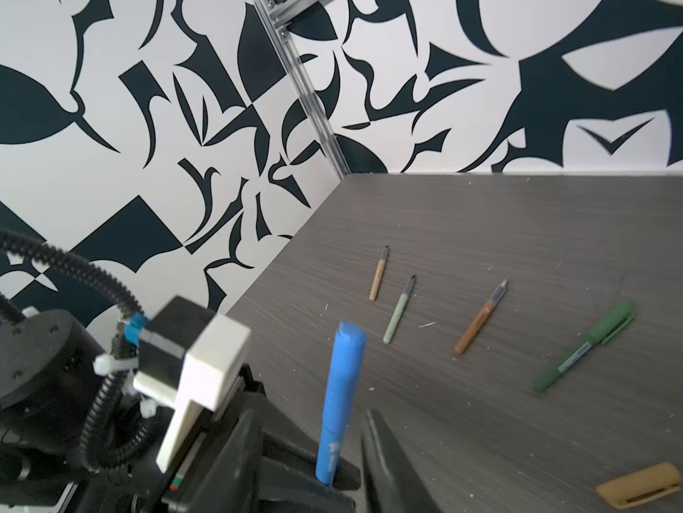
Query: distance camera the pale green pen near <404, 296>
(Unit: centimetres) Leave out the unit.
Result: 50.1
Query: What is the distance that the fingertips are from the dark green pen near <612, 324>? (Unit: centimetres) Leave out the unit.
Result: 40.4
Query: Moving forward 12cm along where it's aimed, does the hand stay short of the tan pen near <483, 316>? Yes or no?
Result: Yes.
Query: The pale green pen near <404, 296> left of the gripper? Yes or no?
Result: No.
